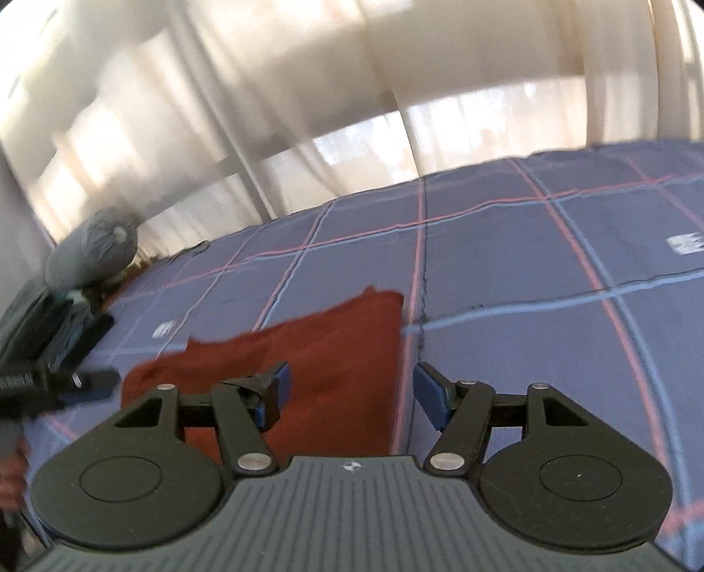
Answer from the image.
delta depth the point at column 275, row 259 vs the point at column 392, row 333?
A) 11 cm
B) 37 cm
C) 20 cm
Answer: C
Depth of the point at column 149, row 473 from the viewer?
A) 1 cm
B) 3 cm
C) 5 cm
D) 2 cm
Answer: C
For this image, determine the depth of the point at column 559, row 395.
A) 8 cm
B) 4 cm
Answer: A
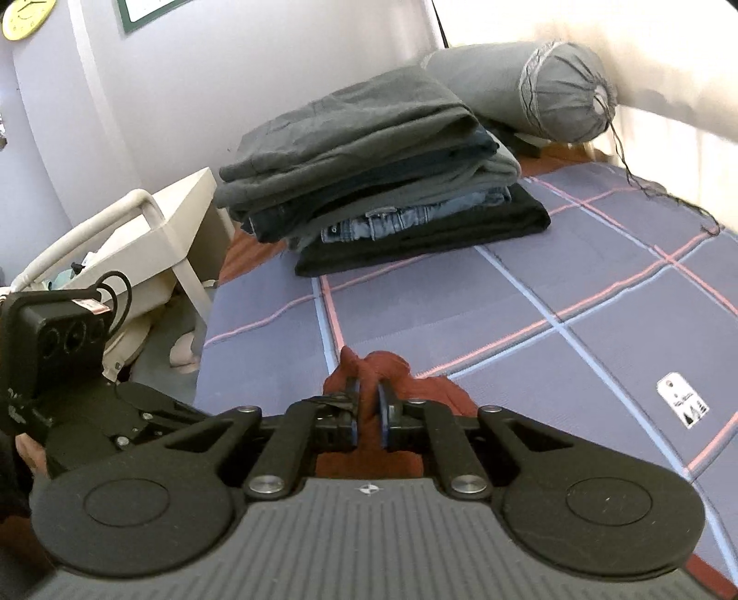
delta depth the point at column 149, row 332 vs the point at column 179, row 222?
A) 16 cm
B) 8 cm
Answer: A
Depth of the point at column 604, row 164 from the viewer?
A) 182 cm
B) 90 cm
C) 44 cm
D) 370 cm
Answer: C
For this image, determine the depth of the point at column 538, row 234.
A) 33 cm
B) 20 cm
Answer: A
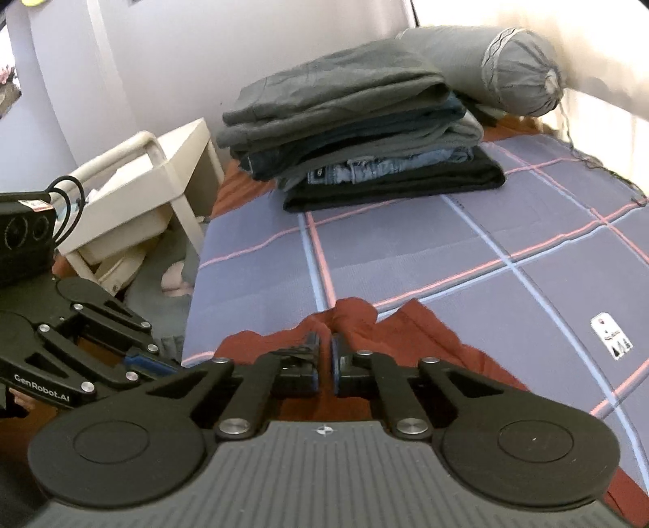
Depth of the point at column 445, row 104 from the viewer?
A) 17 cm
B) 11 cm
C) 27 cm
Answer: C
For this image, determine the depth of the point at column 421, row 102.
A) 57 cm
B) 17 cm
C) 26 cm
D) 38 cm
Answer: C
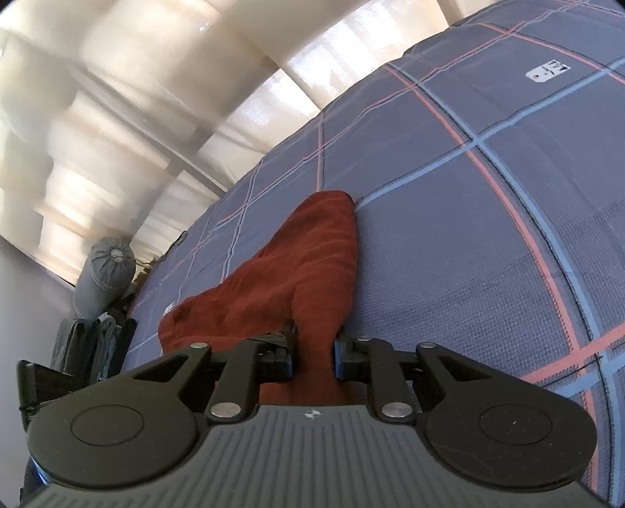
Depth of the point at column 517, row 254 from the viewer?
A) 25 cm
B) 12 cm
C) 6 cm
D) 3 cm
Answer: B
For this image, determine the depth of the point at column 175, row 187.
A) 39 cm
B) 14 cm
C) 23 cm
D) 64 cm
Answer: D
